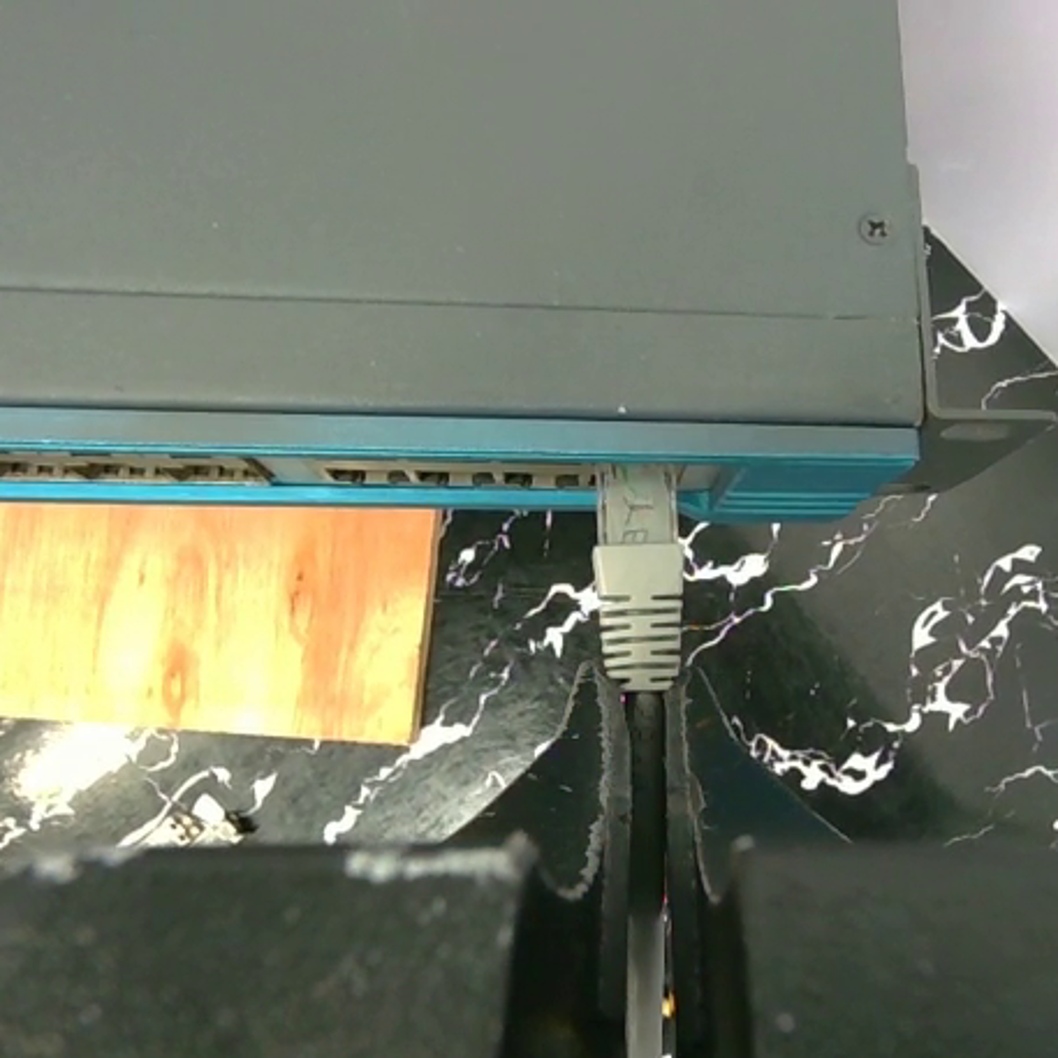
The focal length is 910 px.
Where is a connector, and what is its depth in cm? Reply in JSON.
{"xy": [640, 554], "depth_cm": 12.6}
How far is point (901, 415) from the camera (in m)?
0.126
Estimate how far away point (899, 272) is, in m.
0.128
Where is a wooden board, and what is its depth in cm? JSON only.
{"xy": [278, 623], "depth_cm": 40.8}
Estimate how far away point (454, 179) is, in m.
0.119
